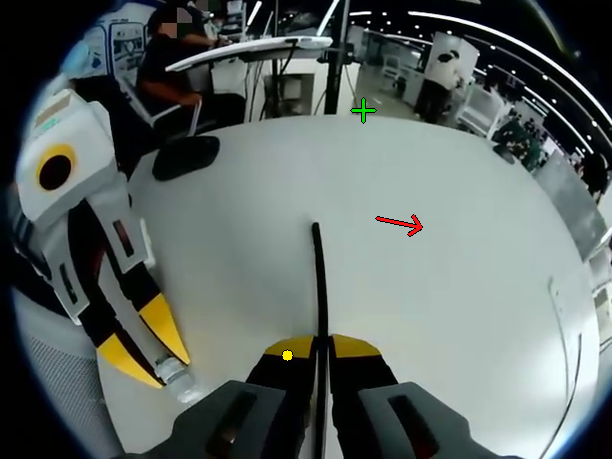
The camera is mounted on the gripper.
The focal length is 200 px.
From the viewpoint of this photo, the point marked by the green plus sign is 227.3 cm away.
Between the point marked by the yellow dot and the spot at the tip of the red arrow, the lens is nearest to the point marked by the yellow dot.
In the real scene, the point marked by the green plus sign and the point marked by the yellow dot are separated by 289.2 cm, point to point.
